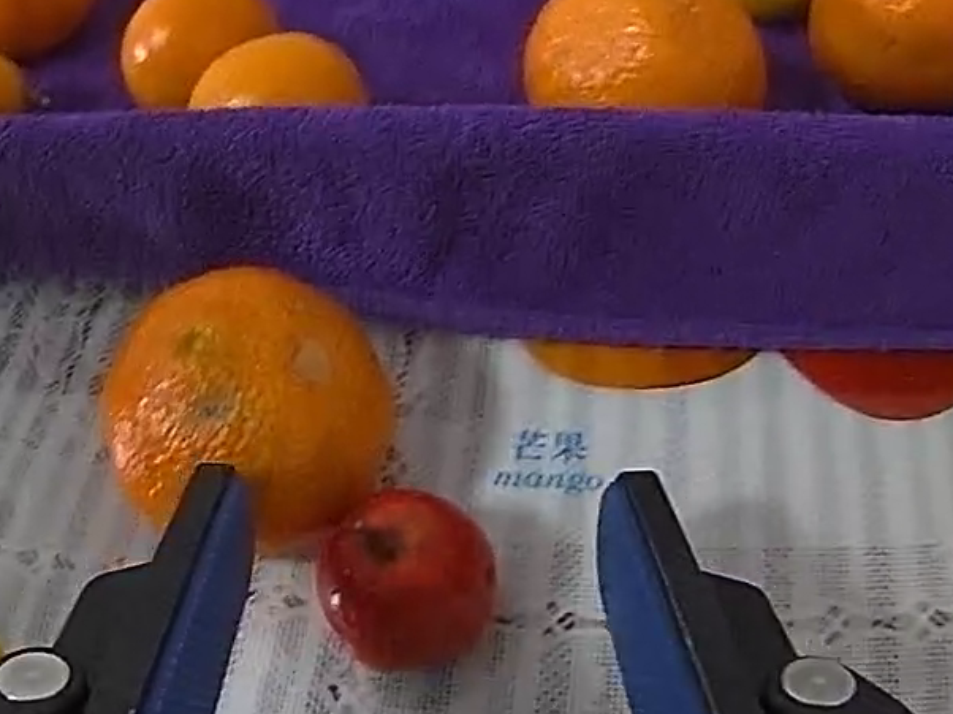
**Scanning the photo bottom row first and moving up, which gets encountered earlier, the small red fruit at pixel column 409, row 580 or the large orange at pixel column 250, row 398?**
the small red fruit

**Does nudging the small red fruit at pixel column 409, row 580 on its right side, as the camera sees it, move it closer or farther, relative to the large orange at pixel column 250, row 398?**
closer

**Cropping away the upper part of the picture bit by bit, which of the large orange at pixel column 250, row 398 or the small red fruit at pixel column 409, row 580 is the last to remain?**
the small red fruit

